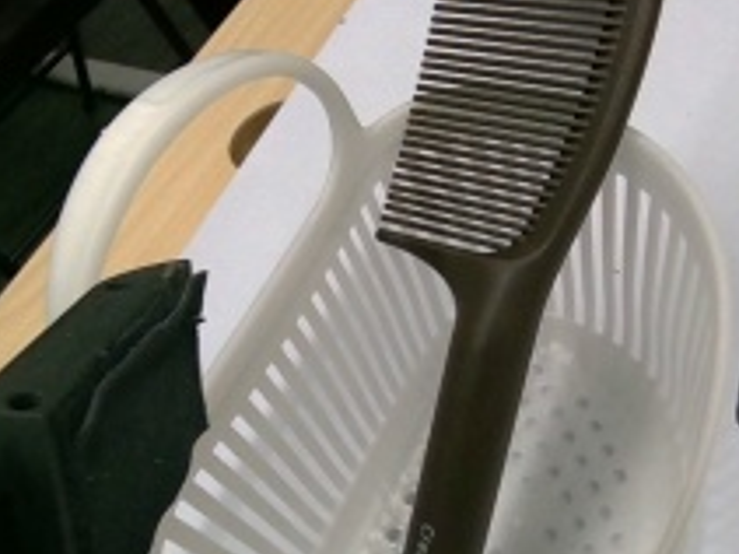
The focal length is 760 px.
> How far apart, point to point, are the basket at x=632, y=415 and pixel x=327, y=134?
0.182 m.
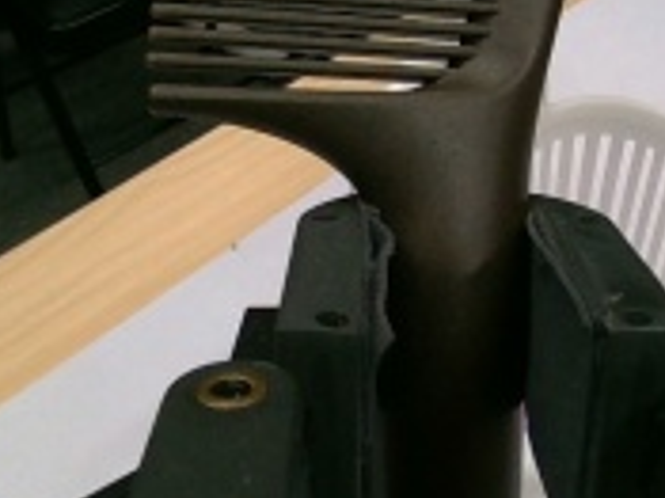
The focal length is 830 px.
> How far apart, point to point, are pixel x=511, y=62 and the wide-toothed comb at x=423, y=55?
0.011 m.
